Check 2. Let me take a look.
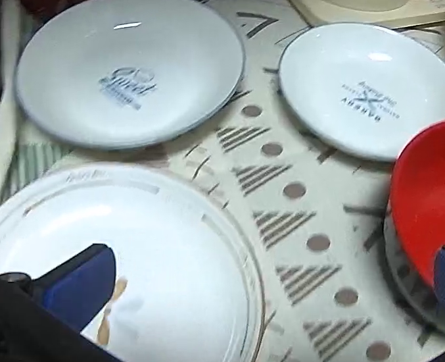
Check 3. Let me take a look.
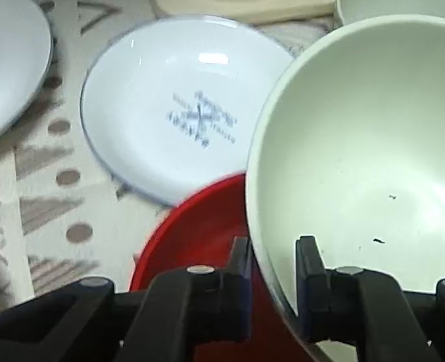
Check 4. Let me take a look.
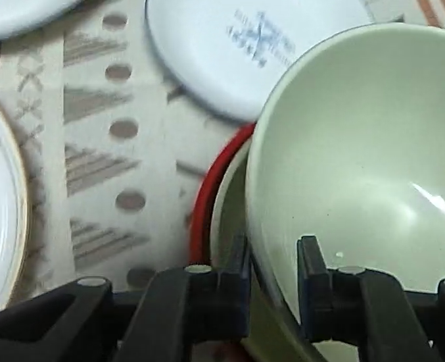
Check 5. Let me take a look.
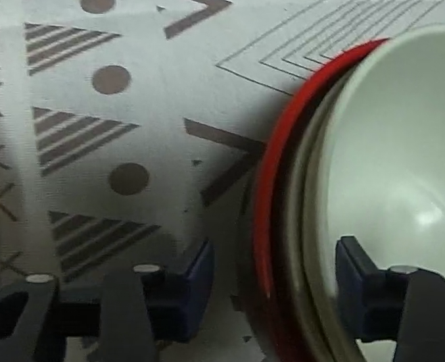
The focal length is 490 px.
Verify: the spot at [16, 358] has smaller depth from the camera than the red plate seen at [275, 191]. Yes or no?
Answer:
Yes.
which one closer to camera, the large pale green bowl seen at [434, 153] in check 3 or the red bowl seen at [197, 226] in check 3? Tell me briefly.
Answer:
The large pale green bowl is nearer the lens.
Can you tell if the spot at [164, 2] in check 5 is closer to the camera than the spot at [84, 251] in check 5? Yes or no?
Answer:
No.
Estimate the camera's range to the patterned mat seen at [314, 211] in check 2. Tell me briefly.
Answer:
About 36.6 cm from the camera.
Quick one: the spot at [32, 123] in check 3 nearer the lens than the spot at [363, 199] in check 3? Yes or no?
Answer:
No.
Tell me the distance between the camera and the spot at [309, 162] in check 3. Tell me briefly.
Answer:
Estimated at 19.7 cm.
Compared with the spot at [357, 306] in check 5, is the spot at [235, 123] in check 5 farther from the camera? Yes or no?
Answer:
Yes.
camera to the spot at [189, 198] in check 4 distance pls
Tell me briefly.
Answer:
Around 30.1 cm.
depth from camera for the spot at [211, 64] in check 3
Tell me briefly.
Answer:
Its depth is about 39.4 cm.
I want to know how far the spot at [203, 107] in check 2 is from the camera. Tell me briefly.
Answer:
Roughly 40.9 cm from the viewpoint.
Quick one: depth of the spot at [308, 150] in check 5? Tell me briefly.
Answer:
Roughly 13.4 cm from the viewpoint.
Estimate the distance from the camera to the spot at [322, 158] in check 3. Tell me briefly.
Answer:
20.1 cm or so.
